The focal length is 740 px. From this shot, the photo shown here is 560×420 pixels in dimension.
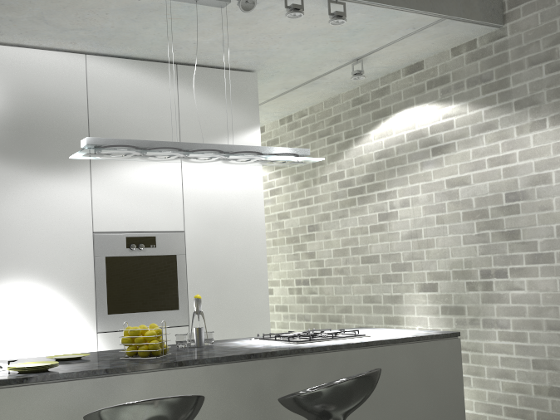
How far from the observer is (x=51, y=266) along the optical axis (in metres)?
4.89

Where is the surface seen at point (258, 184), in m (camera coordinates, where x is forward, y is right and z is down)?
(5.82, -0.17, -0.20)

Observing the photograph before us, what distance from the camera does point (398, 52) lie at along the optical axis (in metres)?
5.72

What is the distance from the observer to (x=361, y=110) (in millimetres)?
6569

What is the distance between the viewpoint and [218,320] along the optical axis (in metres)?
5.50

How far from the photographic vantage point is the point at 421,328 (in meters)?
5.90

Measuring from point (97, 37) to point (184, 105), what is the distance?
2.90 ft

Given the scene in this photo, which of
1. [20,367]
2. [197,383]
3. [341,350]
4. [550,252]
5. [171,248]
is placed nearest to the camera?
[20,367]

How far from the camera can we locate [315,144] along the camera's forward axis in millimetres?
7167

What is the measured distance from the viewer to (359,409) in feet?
12.4

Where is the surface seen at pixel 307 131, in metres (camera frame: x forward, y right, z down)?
(7.28, 0.27, -0.76)

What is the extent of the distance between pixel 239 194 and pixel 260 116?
203 centimetres

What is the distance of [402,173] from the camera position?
6115 millimetres

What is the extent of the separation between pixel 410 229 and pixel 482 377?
1311 millimetres

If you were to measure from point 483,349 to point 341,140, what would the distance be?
2.37 m

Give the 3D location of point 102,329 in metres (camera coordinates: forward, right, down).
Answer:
(5.02, -1.23, 0.83)

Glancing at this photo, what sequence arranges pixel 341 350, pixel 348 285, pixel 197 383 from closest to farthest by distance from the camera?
pixel 197 383 → pixel 341 350 → pixel 348 285

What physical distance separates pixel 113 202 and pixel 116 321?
844mm

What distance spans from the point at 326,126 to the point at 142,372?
167 inches

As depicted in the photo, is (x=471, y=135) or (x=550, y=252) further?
(x=471, y=135)

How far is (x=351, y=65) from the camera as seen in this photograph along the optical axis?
586 cm

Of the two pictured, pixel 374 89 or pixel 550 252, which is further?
pixel 374 89

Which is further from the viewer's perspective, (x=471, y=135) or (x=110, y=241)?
(x=471, y=135)
